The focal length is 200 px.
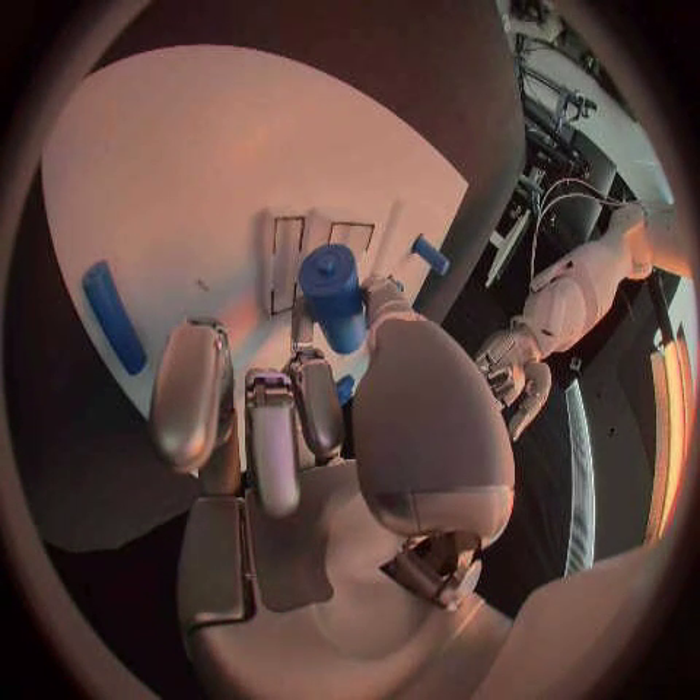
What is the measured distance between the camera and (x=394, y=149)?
0.384 ft

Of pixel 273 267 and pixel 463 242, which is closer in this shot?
pixel 273 267

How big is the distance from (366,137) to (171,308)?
5.83 inches

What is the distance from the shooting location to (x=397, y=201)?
15.5cm

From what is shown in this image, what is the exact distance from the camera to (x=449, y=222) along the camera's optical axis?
0.798 feet

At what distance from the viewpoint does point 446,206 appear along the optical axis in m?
0.212

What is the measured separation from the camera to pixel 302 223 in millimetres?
101

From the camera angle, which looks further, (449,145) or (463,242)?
(463,242)

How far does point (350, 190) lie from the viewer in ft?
0.397

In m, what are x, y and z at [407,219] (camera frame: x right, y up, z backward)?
(0.064, 0.106, -0.178)

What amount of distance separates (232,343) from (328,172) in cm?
11.6

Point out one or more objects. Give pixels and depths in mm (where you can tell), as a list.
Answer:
- blue cylinder (331,292)
- task board (220,162): 64 mm

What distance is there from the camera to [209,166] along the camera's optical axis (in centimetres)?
6.2

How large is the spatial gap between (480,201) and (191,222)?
0.426 m

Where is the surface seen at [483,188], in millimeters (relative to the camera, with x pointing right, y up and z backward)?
(246, 228, -253)

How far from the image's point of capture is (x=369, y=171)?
0.119 metres

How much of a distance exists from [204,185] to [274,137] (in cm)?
3.9

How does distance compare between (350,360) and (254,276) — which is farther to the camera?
(350,360)
